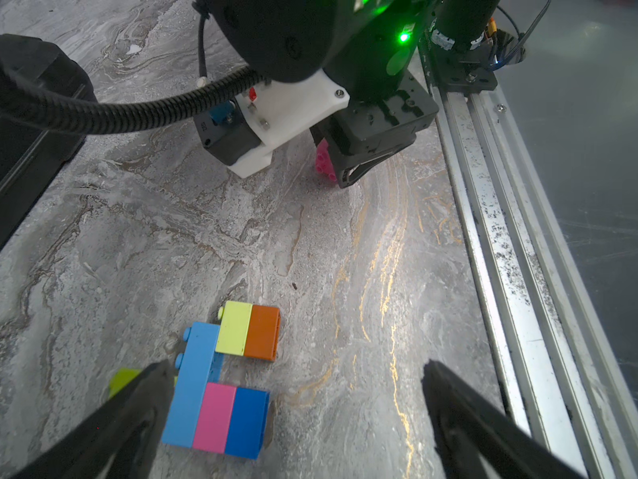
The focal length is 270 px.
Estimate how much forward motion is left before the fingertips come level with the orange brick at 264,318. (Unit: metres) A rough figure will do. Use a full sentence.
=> The along-axis distance from the fingertips to the orange brick at 264,318 works out to 0.07 metres.
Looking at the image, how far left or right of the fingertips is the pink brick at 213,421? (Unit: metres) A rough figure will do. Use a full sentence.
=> In the left-right direction, the pink brick at 213,421 is displaced from the claw by 0.05 metres to the left.
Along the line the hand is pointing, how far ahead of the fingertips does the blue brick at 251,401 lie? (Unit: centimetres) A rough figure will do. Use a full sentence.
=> Along where the gripper points, the separation between its tips and the blue brick at 251,401 is 4 centimetres.
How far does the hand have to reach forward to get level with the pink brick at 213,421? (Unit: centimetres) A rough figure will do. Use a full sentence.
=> The approach-axis offset between the TCP and the pink brick at 213,421 is 3 centimetres.
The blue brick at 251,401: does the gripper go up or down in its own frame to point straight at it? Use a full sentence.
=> In the tool frame, the vertical direction toward the blue brick at 251,401 is down.
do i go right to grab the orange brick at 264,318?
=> no
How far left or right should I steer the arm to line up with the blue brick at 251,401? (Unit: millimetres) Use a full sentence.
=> Taken left-right from the claw, the blue brick at 251,401 is located 28 millimetres to the left.
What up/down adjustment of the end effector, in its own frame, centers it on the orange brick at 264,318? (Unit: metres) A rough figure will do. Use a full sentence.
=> The gripper's vertical error to the orange brick at 264,318, expressed in its own frame, is 0.05 metres down.
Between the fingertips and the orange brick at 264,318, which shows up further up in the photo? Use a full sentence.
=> In the photo, the orange brick at 264,318 appears further up.
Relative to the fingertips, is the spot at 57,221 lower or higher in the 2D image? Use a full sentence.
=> The spot at 57,221 is higher in the 2D image.
